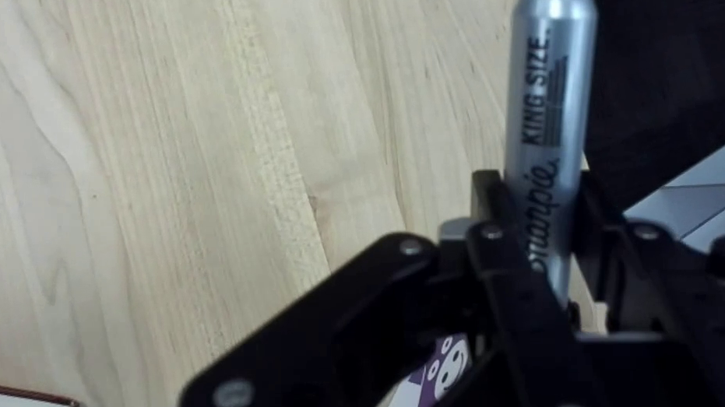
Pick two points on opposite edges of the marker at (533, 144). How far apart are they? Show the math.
True span ≈ 2.1 cm
Opposite edges: (506, 142), (582, 150)
Span in pixels = √((582 − 506)² + (150 − 142)²) = 76 px
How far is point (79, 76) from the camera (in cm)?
26.4
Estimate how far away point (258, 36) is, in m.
0.284
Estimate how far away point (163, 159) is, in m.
0.269
